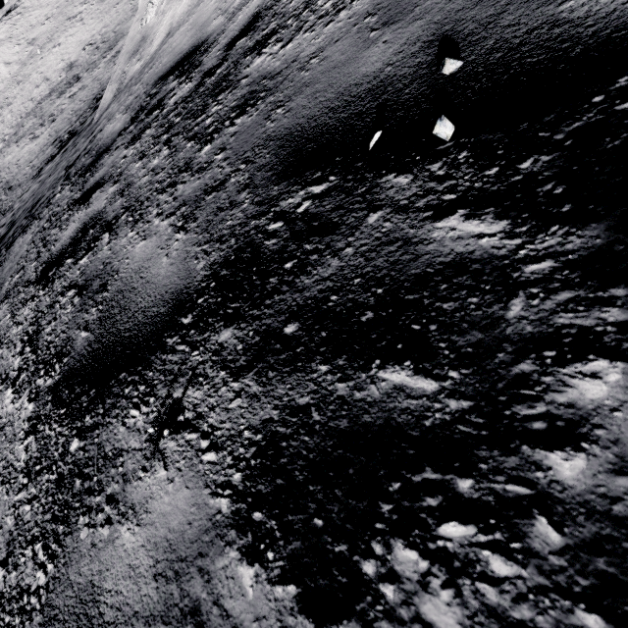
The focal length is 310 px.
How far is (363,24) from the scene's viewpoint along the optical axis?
64.5 inches

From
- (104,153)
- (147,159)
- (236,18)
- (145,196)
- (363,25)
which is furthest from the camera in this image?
(104,153)

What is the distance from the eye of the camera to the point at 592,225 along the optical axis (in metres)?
0.63

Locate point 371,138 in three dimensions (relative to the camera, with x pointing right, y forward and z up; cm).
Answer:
(20, 112, 62)

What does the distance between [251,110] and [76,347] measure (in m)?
1.75

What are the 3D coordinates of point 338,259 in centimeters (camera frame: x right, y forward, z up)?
(7, 98, 17)

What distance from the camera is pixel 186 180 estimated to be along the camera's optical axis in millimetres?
2016

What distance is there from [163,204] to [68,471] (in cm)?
156

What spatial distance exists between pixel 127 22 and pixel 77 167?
4077 centimetres

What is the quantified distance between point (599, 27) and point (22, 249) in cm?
628

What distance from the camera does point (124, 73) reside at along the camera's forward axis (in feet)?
22.0

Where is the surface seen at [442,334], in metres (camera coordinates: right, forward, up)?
(0.29, 0.70, -0.04)

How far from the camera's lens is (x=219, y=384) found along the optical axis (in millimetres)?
1014

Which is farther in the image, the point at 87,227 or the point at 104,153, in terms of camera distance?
the point at 104,153

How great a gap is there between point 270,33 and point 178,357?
2616mm

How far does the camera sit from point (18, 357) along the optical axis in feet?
7.63

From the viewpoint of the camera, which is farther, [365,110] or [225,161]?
[225,161]

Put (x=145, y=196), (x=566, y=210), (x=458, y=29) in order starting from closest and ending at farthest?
1. (x=566, y=210)
2. (x=458, y=29)
3. (x=145, y=196)

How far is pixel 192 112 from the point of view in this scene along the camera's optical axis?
2674 mm

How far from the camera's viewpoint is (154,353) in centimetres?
130

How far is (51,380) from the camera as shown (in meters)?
1.75

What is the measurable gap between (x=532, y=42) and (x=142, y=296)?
1.82m

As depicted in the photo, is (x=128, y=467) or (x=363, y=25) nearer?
(x=128, y=467)
